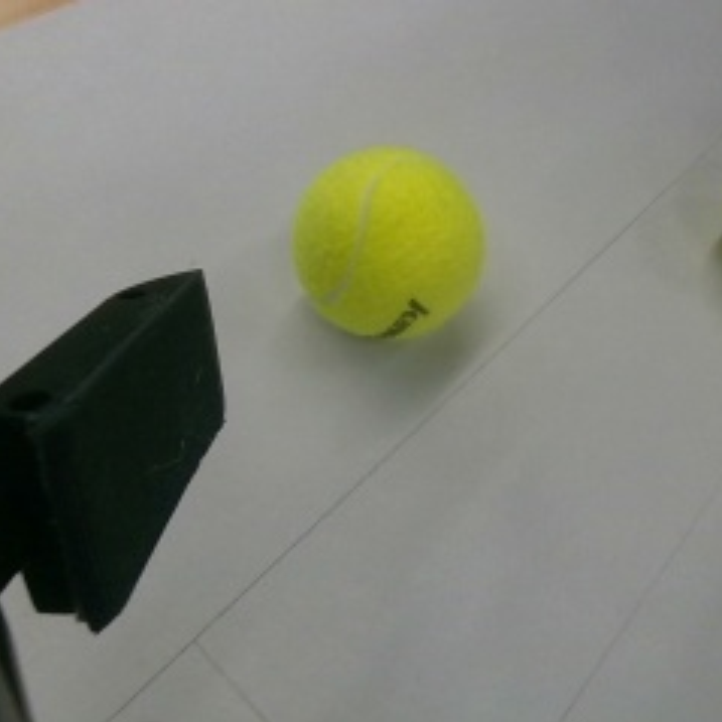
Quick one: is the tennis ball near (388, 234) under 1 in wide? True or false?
False.
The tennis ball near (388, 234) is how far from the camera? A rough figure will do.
Around 8 in.
